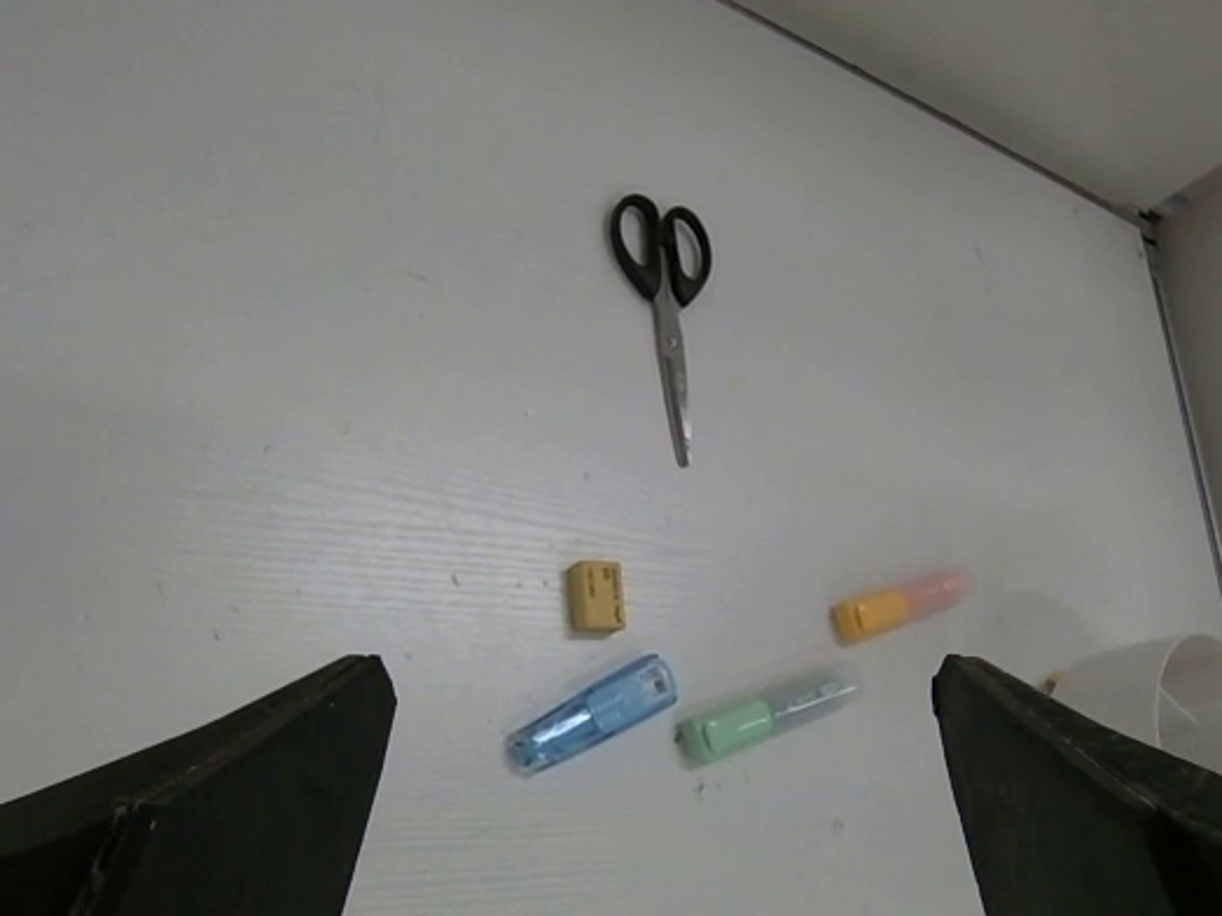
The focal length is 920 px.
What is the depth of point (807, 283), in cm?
58.2
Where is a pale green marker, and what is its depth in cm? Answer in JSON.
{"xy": [746, 723], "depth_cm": 45.0}
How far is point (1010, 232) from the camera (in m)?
0.740
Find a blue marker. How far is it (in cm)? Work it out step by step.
Position in the image: (636, 690)
Edges: (510, 757), (672, 674)
Span in pixels = √((672 − 510)² + (757 − 674)²) = 182 px
Physical span ≈ 8.5 cm
Distance = focal length × physical span / span in pixels = 920 × 8.5 / 182 = 43.0 cm
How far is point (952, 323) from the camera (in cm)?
66.0
